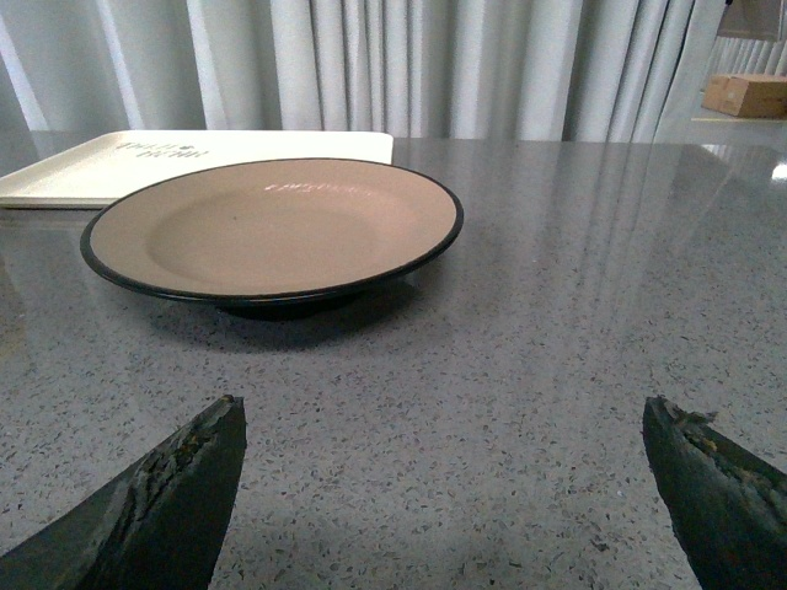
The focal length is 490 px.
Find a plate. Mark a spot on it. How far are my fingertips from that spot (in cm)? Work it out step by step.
Where the fingertips would meet: at (432, 410), depth ≈ 10.0 cm
Plate: at (279, 232), depth ≈ 35.1 cm
Ahead = object depth − fingertip depth = 35.1 − 10.0 = 25.1 cm
Right of the fingertips ≈ -9.0 cm
Down from the fingertips ≈ -7.1 cm
Total distance = √(ahead² + right² + down²) = √(25.1² + (-9.0)² + (-7.1)²) = 27.6 cm
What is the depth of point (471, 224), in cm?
41.5
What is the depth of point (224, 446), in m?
0.088
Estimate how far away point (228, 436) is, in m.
0.090
